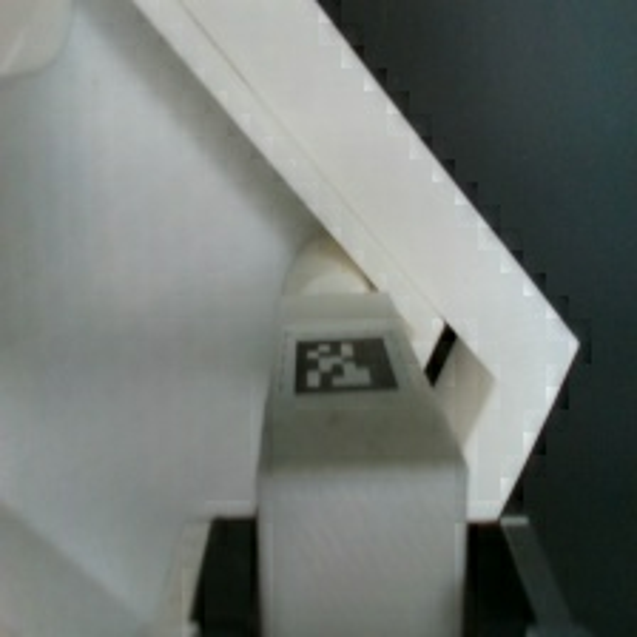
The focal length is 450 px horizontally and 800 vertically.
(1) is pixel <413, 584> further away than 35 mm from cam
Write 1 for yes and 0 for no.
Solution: 1
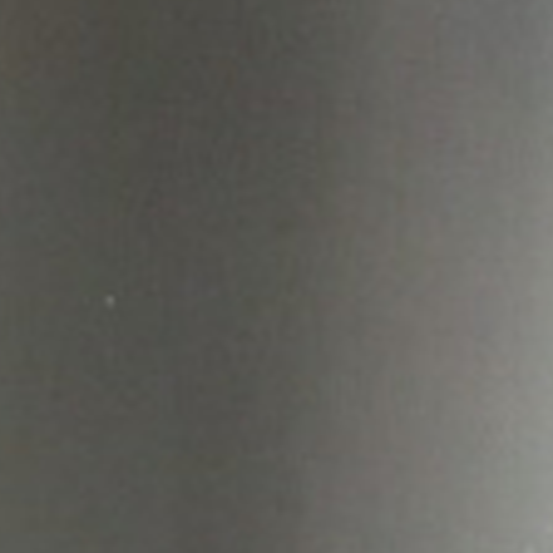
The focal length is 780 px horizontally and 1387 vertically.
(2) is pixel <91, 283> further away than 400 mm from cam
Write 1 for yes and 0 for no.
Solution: 0
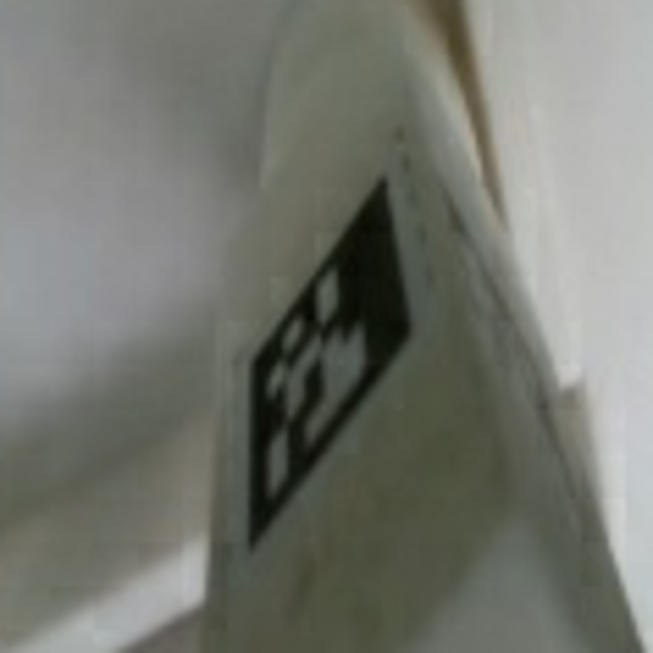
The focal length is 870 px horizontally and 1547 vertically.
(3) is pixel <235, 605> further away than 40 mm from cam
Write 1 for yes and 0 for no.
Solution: 1
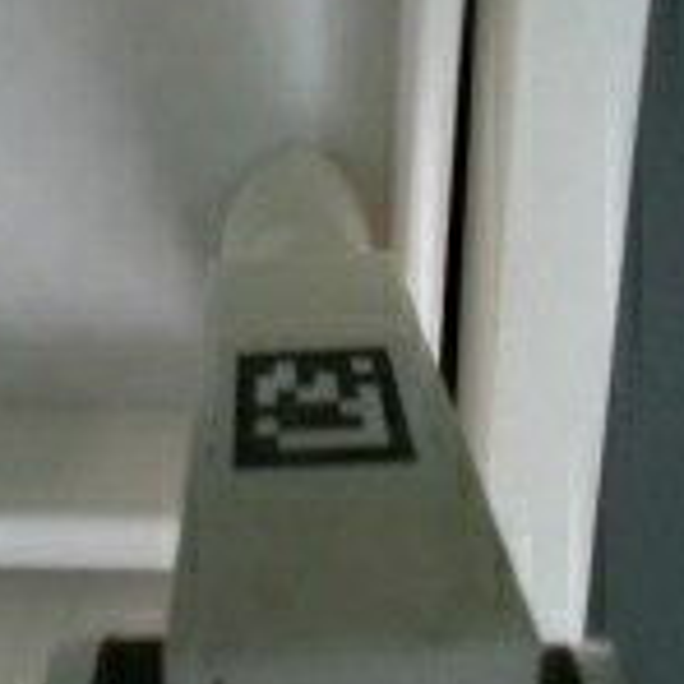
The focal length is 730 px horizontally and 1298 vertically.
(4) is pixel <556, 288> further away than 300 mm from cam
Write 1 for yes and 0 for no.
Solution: 0
